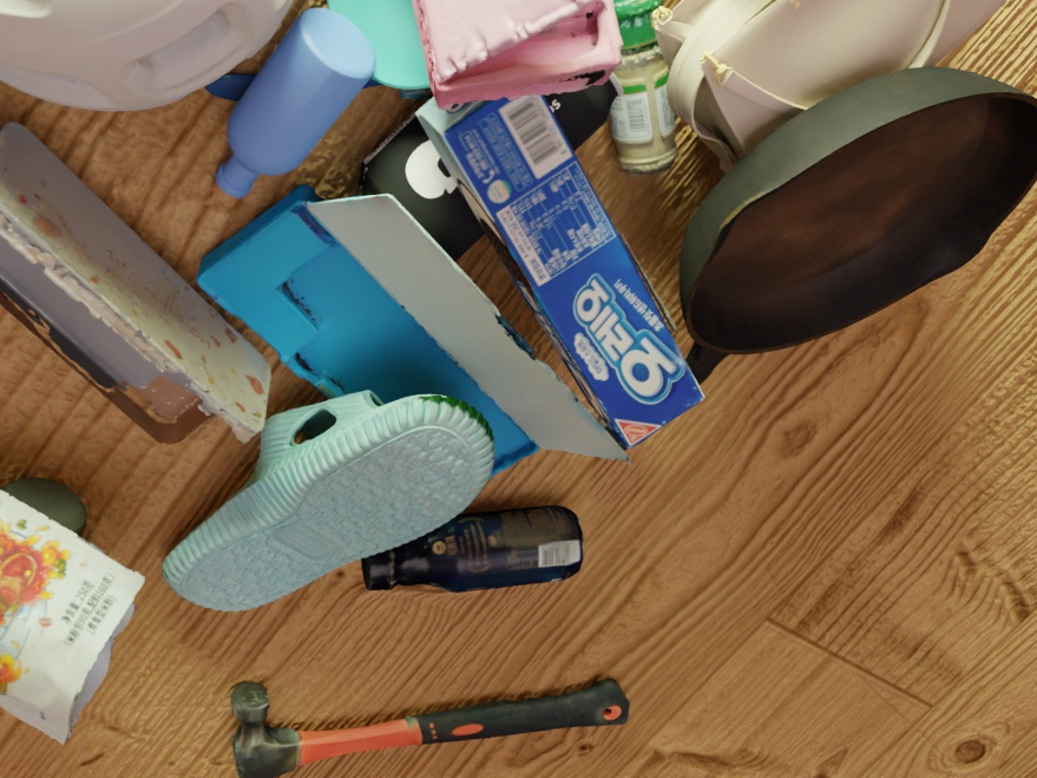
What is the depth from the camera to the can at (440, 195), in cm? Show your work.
Edge pixels: (436, 242), (609, 83)
True span across the line of sight ≈ 13.5 cm
Span in pixels = √((609 - 436)² + (242 - 83)²) = 235 px
Focal length ≈ 1080 px
Depth = focal length · true span / span in pixels = 1080 · 13.5 / 235 = 62.0 cm
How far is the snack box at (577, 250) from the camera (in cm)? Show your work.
Edge pixels: (433, 98), (639, 443)
True span across the line of sight ≈ 22.0 cm
Span in pixels = √((639 - 433)² + (443 - 98)²) = 402 px
Depth = focal length · true span / span in pixels = 1080 · 22.0 / 402 = 59.1 cm
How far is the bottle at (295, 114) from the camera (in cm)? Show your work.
Edge pixels: (355, 24), (222, 191)
True span across the line of sight ≈ 11.8 cm
Span in pixels = √((355 - 222)² + (191 - 24)²) = 213 px
Depth = focal length · true span / span in pixels = 1080 · 11.8 / 213 = 59.8 cm
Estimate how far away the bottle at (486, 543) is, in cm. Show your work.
Edge pixels: (362, 564), (583, 539)
True span across the line of sight ≈ 16.2 cm
Span in pixels = √((583 - 362)² + (564 - 539)²) = 222 px
Depth = focal length · true span / span in pixels = 1080 · 16.2 / 222 = 78.8 cm
